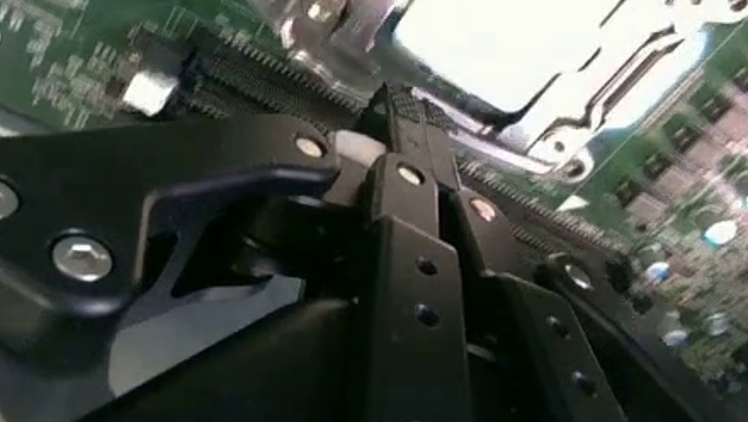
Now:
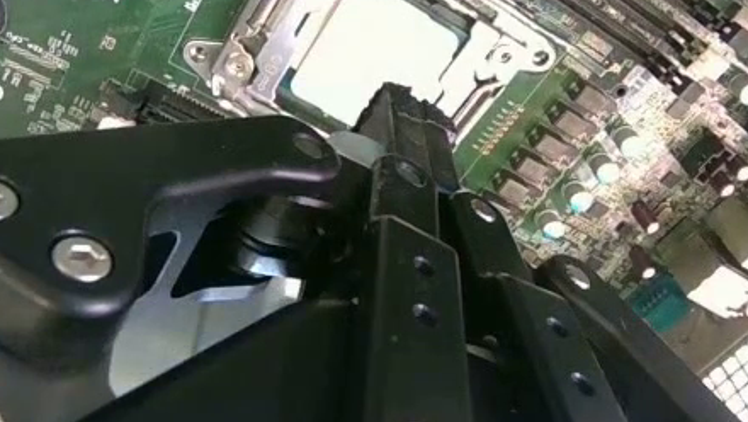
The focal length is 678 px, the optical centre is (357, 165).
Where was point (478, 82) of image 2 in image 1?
[650, 34]
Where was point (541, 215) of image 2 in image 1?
[700, 212]
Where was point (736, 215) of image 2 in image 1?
out of view
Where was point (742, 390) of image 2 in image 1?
out of view
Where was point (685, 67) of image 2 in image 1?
out of view
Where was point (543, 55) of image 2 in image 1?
out of view
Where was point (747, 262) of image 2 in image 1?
out of view
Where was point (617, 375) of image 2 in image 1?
on the gripper
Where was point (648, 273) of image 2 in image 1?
out of view
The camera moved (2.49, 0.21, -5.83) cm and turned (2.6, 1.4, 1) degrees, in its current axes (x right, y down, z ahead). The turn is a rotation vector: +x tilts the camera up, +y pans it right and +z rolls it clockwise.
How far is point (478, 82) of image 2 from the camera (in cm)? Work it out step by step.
Match in image 1: (650, 34)
Lens distortion: small
Corrected for the turn = (650, 34) rotated by (-2.6, -1.4, -1) degrees = (626, 62)
Disparity in x = 626 − 478 = 148 px
Pixels from centre = 626 − 357 = 269 px
Depth = (focal length × move right − pixels from centre × move ahead) / disparity = (678 × 2.49 − 269 × (-5.83)) / 148 = (1688.22 − (-1568.27)) / 148 = 3256.49 / 148 = 22.0 cm
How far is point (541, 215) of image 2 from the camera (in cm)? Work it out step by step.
Match in image 1: (700, 212)
Lens distortion: small
Corrected for the turn = (700, 212) rotated by (-2.6, -1.4, -1) degrees = (682, 236)
Disparity in x = 682 − 541 = 141 px
Pixels from centre = 682 − 357 = 325 px
Depth = (focal length × move right − pixels from centre × move ahead) / disparity = (678 × 2.49 − 325 × (-5.83)) / 141 = (1688.22 − (-1894.75)) / 141 = 3582.97 / 141 = 25.4 cm
